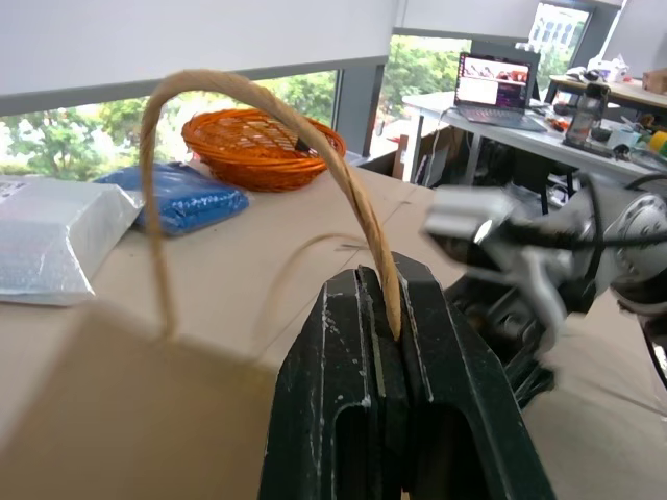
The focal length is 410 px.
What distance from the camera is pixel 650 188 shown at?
11.09 inches

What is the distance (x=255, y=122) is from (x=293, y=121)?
0.726 metres

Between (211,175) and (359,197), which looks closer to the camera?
(359,197)

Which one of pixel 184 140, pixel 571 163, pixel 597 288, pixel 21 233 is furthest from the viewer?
pixel 571 163

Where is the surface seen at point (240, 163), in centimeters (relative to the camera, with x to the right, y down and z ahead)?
(-12.9, -12.2, 57.6)

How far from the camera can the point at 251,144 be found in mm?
745

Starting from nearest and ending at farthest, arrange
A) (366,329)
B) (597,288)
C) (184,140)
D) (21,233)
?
(366,329) < (597,288) < (21,233) < (184,140)

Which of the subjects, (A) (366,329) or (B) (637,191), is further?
(B) (637,191)

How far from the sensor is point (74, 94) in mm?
646

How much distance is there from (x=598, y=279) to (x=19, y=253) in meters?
0.479

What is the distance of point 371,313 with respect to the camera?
72mm

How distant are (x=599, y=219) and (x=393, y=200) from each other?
0.445 m

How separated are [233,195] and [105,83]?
0.339 meters

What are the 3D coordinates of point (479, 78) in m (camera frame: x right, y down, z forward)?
(0.515, -0.605, 1.442)

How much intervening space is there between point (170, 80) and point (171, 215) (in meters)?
0.438

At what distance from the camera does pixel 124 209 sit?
1.583 feet

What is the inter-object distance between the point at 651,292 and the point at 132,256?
494mm

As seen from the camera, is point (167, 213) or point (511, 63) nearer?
point (167, 213)

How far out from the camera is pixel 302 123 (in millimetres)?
71

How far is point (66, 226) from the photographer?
1.303 ft

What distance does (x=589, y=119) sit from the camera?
1.234 metres

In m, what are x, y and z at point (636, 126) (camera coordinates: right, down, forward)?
(0.966, -0.396, 1.302)

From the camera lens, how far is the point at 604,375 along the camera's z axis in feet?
1.382
